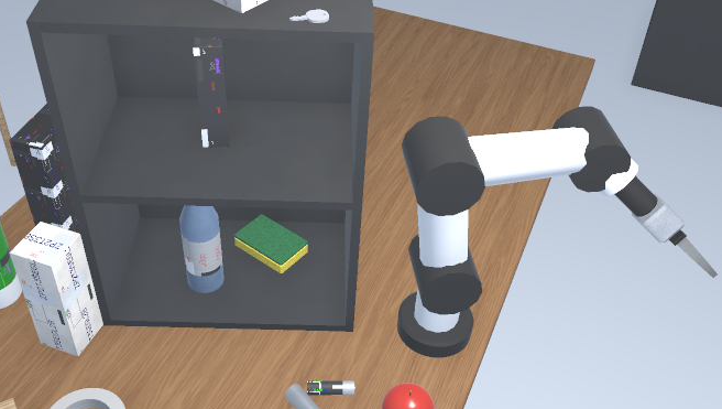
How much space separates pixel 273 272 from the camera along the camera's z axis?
133.3cm

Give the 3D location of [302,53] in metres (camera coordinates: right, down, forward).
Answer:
(-0.090, -0.229, 1.201)

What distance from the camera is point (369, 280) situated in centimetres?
135.0

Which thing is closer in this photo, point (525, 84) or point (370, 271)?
point (370, 271)

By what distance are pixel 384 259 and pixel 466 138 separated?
403 millimetres

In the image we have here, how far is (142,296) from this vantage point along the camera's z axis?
1.279 m

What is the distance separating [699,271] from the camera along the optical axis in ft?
8.936

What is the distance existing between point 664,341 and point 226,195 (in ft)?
6.088

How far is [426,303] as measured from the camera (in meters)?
1.155

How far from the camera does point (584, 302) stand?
2588 millimetres

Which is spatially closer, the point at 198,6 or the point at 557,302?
the point at 198,6

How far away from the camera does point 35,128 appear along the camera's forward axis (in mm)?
1174

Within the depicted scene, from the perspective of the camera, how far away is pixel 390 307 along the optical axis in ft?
4.291

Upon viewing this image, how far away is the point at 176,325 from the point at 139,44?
0.440 m

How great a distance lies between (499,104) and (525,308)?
0.986 metres

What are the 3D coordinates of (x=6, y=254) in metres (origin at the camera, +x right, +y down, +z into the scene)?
(-0.555, 0.078, 1.220)

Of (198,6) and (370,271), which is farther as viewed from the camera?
(370,271)
